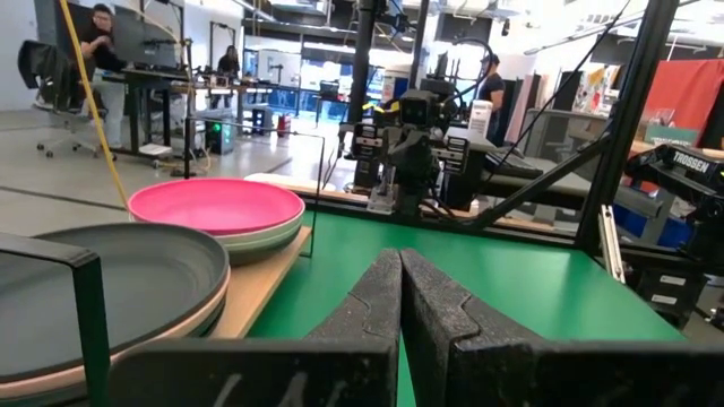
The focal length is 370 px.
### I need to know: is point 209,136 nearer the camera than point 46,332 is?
no

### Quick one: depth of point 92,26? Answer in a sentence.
That's 3518 mm.

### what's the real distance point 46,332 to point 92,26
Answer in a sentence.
I get 4499 mm.

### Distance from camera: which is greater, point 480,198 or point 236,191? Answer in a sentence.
Point 480,198 lies farther out.

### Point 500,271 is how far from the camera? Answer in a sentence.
That's 578 mm.

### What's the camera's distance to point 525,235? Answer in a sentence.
That's 736 mm.

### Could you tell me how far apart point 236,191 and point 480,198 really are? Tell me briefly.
Around 765 mm, point to point.

